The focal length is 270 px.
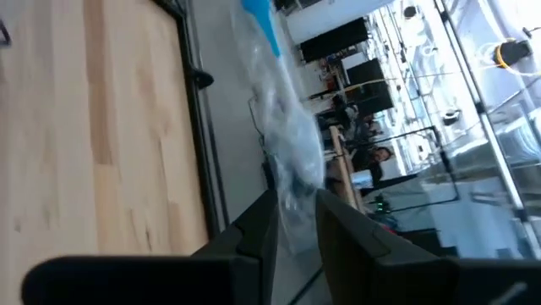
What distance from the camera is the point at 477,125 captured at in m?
3.581

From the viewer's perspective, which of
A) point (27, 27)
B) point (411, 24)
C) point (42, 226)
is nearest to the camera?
point (42, 226)

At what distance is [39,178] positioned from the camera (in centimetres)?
30.4

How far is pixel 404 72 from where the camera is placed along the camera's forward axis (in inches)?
166.57

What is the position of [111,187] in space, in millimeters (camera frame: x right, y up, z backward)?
(-224, -48, -382)

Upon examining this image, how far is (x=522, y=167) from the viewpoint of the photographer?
3.238 m

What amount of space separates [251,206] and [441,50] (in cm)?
485.5

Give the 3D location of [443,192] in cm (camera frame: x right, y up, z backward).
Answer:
(225.7, -51.6, -356.4)

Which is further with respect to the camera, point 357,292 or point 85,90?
point 85,90

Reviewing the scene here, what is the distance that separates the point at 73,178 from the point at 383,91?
11.055ft

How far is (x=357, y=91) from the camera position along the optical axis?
10.927ft

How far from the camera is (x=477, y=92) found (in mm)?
3614

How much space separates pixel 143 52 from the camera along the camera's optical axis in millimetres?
515

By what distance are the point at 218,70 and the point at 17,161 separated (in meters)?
2.607

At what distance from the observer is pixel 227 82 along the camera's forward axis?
285.6cm

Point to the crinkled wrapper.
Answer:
(283, 127)

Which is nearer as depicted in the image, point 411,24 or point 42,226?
point 42,226
